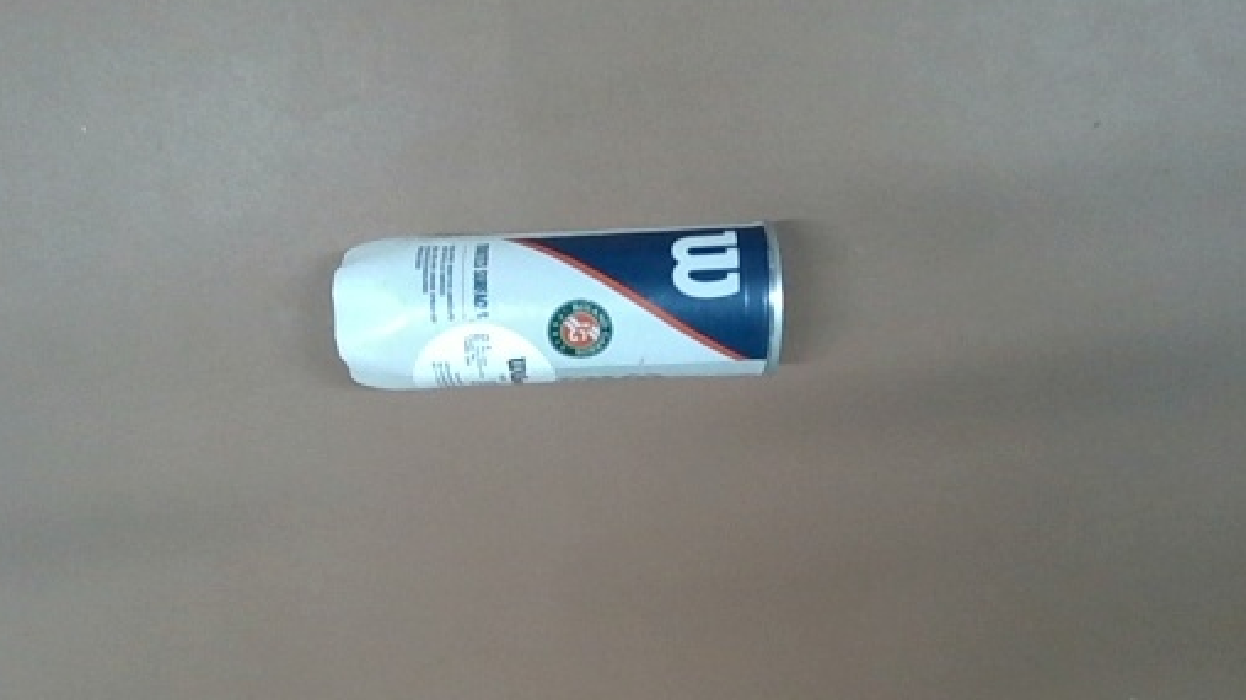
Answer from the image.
Prompt: How wide should I open the fingers to get around the can? In mm, please.
Response: 69 mm

Prompt: Longest visible extent of the can? In mm, please.
Response: 209 mm

Prompt: How much distance separates the camera from the can? In mm, please.
Response: 445 mm

